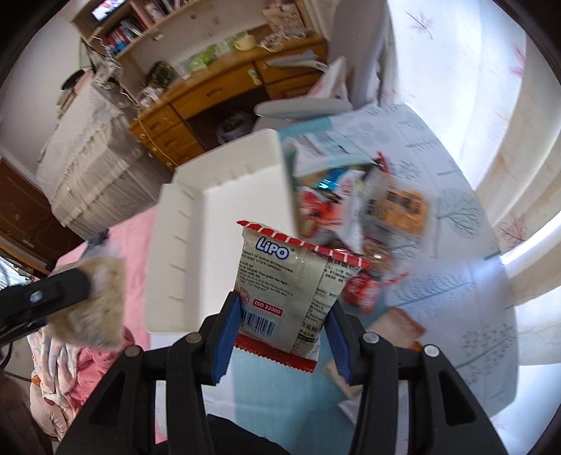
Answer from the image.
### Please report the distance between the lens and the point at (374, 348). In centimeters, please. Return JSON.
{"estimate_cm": 7}

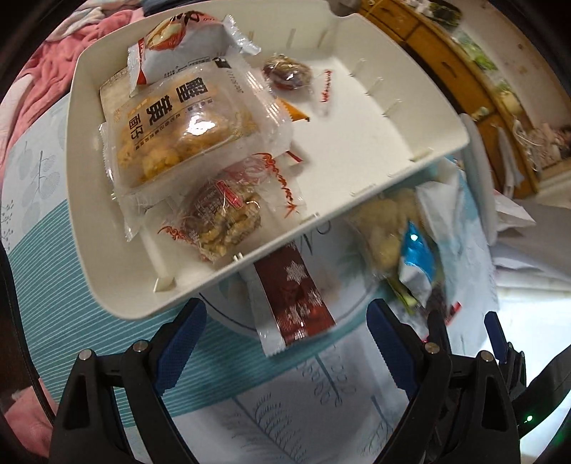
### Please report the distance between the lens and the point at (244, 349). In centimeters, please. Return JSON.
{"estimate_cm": 16}

